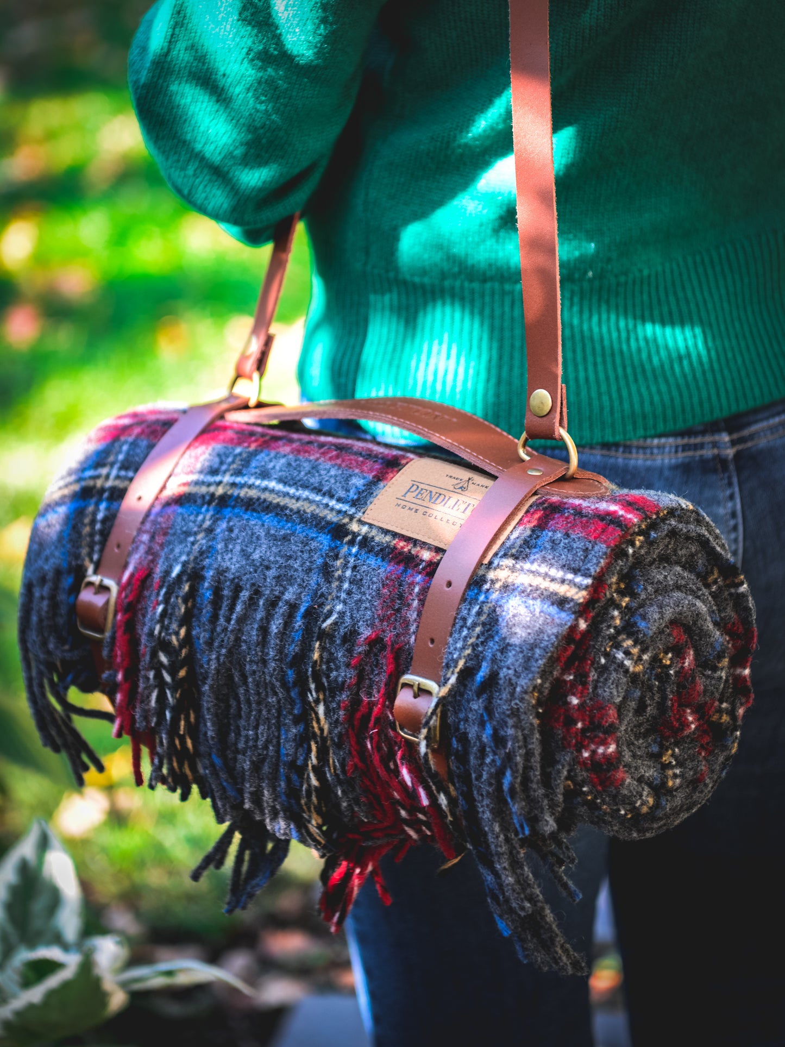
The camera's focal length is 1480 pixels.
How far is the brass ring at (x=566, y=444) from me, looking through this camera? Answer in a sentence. I'd say 71.3 centimeters.
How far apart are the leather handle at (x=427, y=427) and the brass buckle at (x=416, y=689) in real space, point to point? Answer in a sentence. It comes to 13.9 centimeters.
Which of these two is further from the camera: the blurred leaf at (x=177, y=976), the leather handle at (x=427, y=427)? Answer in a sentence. It would be the blurred leaf.
